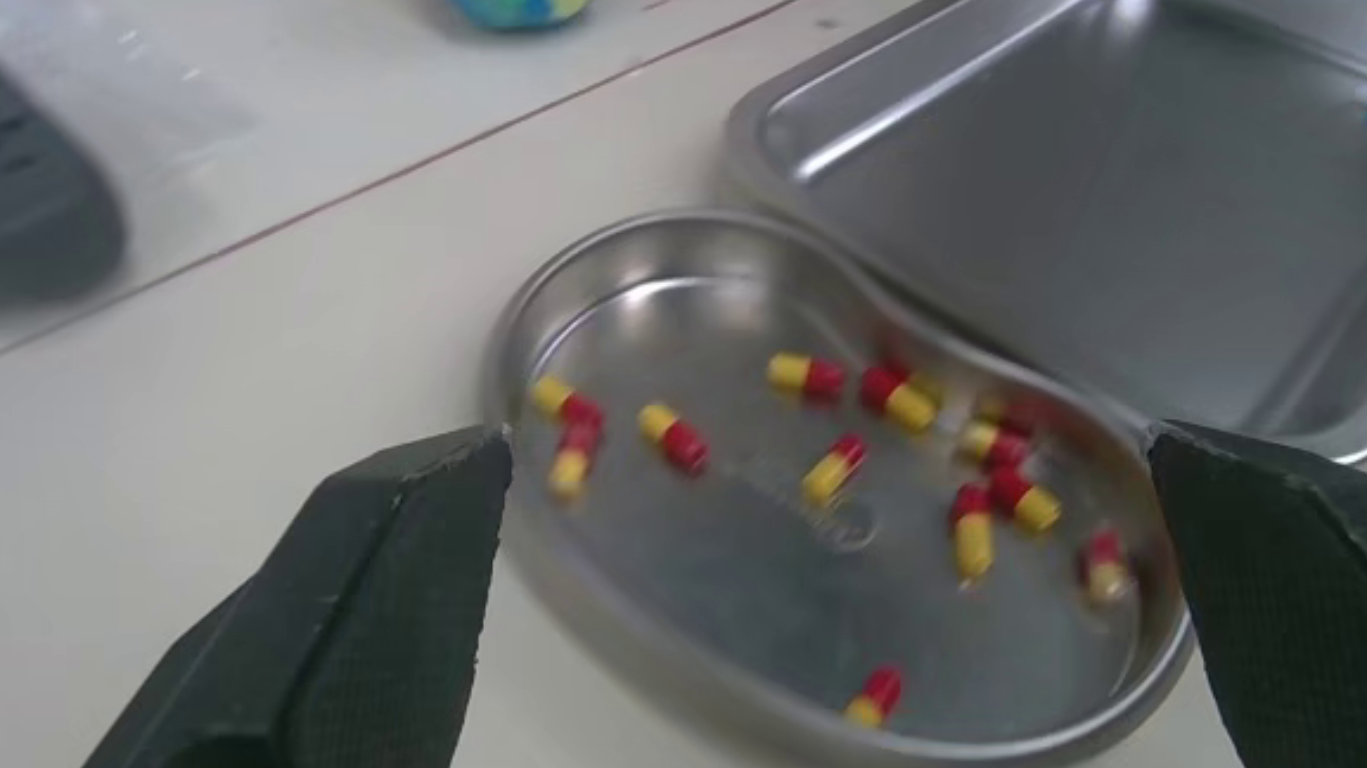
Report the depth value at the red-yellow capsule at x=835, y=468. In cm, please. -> 23.1
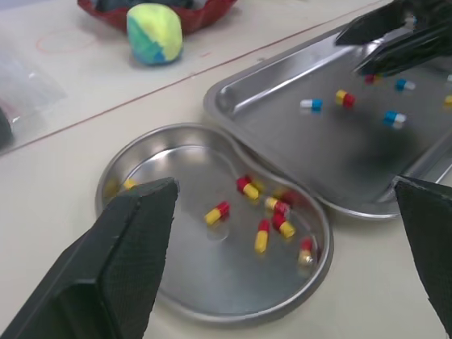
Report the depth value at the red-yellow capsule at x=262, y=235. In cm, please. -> 20.9
